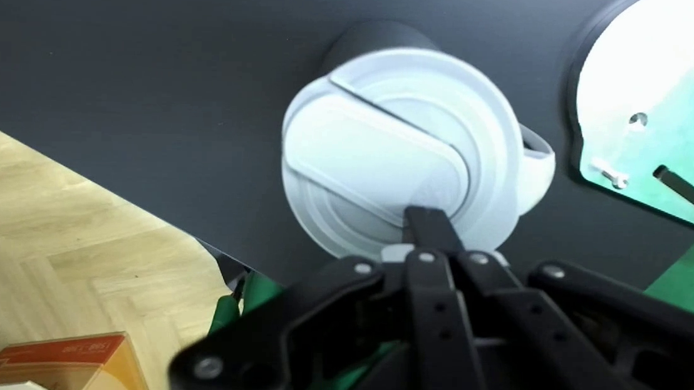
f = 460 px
Input: What's the camera's distance to the point at (x=433, y=22)? Tell me briefly.
Output: Around 36.8 centimetres.
Input: Find the distance between the light grey lid near (x=486, y=116) and the point at (x=136, y=138). Answer in a sentence.
Output: My estimate is 34.9 centimetres.
Input: distance from the point at (x=541, y=246) to the point at (x=617, y=109)? Tell me briefly.
Output: About 14.2 centimetres apart.
Input: Give an estimate of the distance between the point at (x=248, y=342) and the point at (x=433, y=22). Tell me briefly.
Output: About 33.6 centimetres apart.
Input: Compute the depth of the point at (x=541, y=246) in camera coordinates. Tell me briefly.
Output: 44.4 centimetres from the camera.
